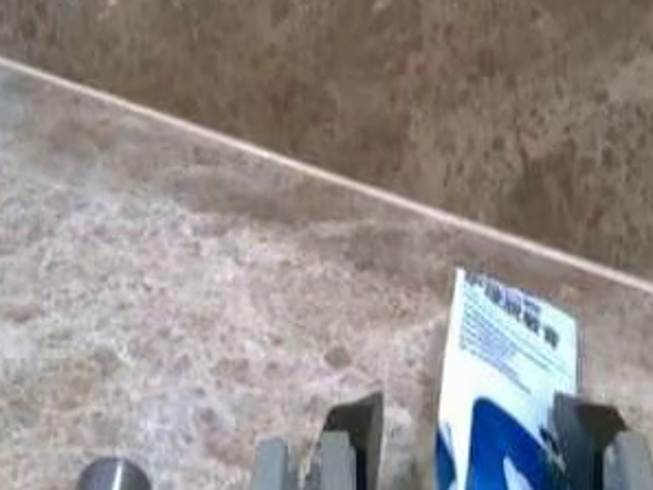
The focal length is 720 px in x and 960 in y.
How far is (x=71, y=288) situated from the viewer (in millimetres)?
302

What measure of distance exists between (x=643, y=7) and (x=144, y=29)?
252 mm

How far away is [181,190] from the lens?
0.355m

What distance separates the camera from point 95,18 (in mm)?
403

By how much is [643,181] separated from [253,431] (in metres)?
0.174

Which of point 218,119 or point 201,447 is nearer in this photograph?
point 201,447

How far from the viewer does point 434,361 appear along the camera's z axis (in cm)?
27.1

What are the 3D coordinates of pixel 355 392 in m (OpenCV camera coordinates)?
(0.011, 0.039, 0.260)

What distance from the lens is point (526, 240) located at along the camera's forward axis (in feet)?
1.052

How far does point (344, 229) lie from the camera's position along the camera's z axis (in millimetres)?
331

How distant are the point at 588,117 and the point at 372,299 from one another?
0.352ft

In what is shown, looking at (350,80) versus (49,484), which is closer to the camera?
(49,484)

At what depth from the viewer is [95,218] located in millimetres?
337

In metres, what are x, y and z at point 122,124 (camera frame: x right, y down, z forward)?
(-0.106, -0.049, 0.398)

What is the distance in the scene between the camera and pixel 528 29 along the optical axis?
289mm

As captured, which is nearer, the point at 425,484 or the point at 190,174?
the point at 425,484

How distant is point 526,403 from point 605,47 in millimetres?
124

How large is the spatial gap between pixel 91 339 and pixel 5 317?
1.38 inches

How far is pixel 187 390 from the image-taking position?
0.263 metres

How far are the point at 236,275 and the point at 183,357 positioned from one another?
0.138 ft

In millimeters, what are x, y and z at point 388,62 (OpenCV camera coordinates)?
(29, -63, 326)
